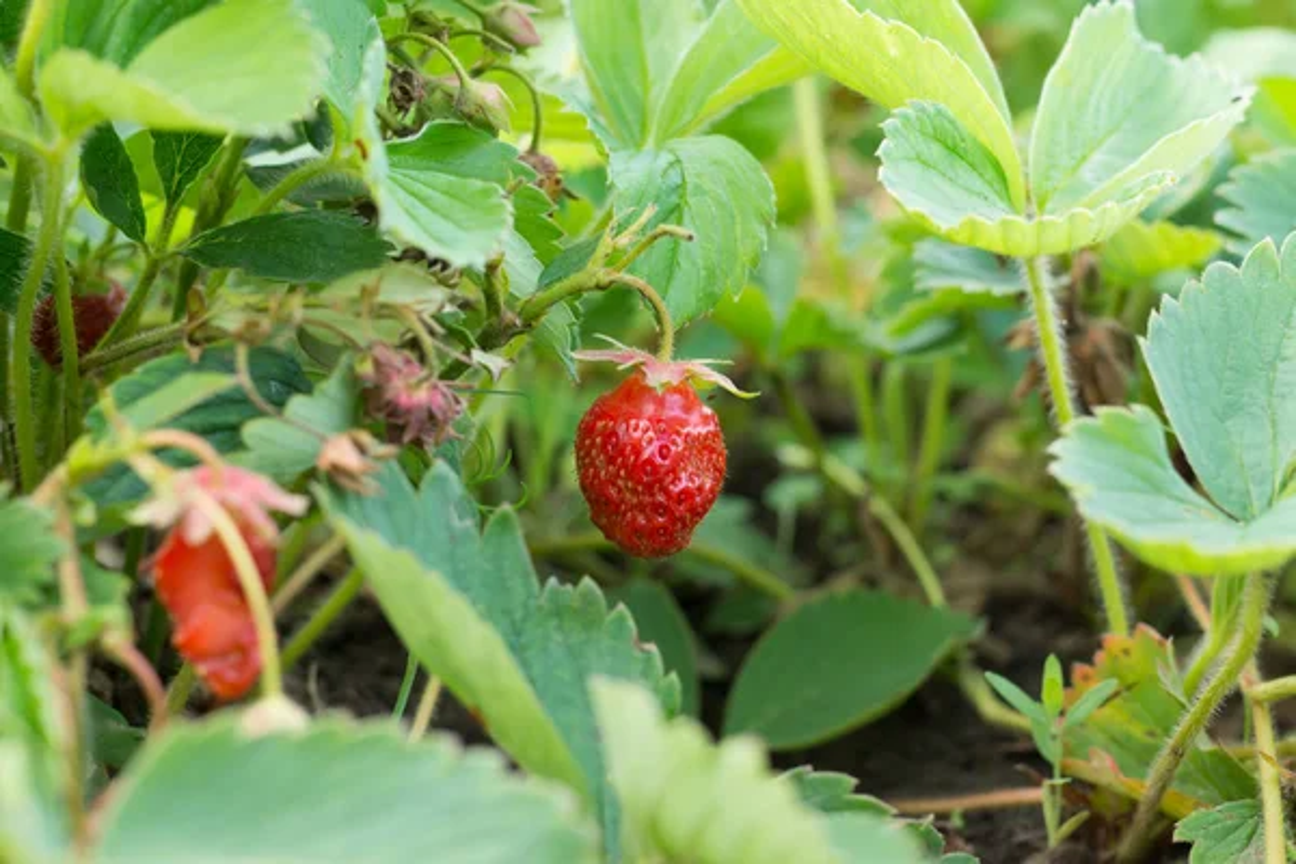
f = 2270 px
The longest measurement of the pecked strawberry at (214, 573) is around 2.8 cm.
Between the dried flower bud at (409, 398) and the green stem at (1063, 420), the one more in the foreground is the dried flower bud.
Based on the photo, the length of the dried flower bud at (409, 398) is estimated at 1.5 cm.
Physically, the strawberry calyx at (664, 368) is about 2.9 cm in length.
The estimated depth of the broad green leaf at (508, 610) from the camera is 30.7 cm.
